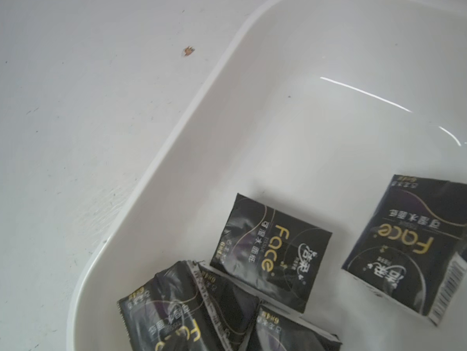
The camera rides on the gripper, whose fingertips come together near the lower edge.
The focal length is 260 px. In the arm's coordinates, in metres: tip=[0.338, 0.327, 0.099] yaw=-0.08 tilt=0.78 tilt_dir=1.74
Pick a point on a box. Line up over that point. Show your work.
Box: at (426, 230)
Spot straight below the gripper: (248, 313)
Gap right in the image: about 0.092 m
Gap up in the image: about 0.041 m
Image right, in the arm's axes = (cos(yaw), sin(yaw)) = (cos(-0.08), sin(-0.08)) = (0.997, -0.080)
Image up, in the arm's axes = (-sin(yaw), cos(yaw)) = (0.080, 0.997)
Move = gap right * image right + gap up * image up = 0.092 * (0.997, -0.080) + 0.041 * (0.080, 0.997) = (0.095, 0.034) m
Target = tip + move = (0.338, 0.327) + (0.095, 0.034) = (0.433, 0.361) m
Length of the move = sqrt(0.095^2 + 0.034^2) = 0.101 m
Already lined up (within 0.02 m)? 0.101 >= 0.02, so no
